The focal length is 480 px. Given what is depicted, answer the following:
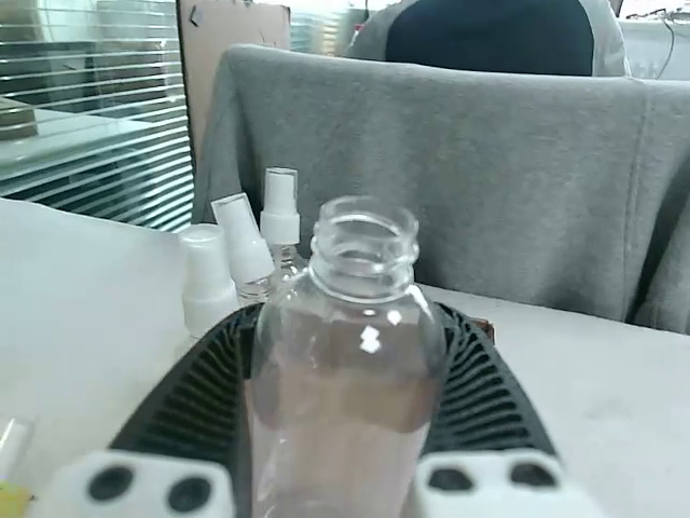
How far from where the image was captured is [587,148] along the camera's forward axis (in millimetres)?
391

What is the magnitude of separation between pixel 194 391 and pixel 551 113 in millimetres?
376

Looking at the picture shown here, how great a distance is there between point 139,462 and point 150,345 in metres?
0.344

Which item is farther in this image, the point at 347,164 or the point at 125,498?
the point at 347,164

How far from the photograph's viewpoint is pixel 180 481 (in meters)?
0.075

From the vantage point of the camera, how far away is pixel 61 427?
30.6 centimetres

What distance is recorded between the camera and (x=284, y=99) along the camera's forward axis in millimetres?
444

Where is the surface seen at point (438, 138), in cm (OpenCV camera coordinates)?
(6.9, -10.4, 41.7)

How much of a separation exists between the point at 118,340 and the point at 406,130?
11.73 inches

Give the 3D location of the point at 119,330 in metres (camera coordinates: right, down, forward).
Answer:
(-0.200, 0.060, 0.409)

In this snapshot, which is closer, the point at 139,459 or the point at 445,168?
the point at 139,459

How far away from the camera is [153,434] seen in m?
0.087

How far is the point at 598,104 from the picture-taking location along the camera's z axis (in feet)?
1.244

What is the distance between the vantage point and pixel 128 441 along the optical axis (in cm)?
8.4

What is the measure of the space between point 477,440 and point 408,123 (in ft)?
1.197

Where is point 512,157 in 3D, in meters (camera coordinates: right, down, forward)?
(0.129, -0.085, 0.406)

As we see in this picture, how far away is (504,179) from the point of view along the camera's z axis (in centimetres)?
41.4

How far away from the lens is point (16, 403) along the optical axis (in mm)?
321

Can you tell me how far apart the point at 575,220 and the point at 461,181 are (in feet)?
0.330

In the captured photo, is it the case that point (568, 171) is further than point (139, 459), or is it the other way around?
point (568, 171)

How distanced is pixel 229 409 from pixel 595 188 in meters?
0.384
